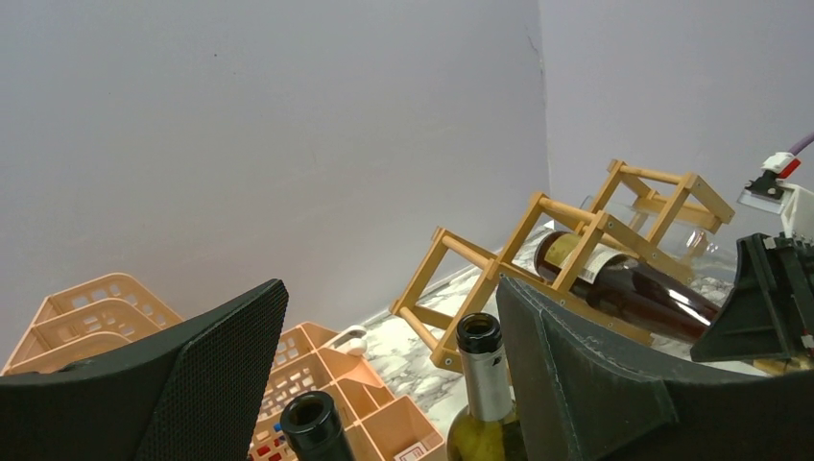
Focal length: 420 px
Operator: To be at the dark bottle at column 629, row 290, must the wine bottle at column 312, row 429 go farther from the camera or closer to it?
Robot: farther
Operator: Tell me if the gripper is on the right or left side of the dark bottle at column 629, row 290 as shown in the photo.
Robot: left
Operator: What direction should the gripper shift laterally to get farther from the wine bottle at column 312, row 429?
Robot: right
Operator: To reach the wine bottle at column 312, row 429 in this image, which way should the dark bottle at column 629, row 290 go vertically?
Robot: down
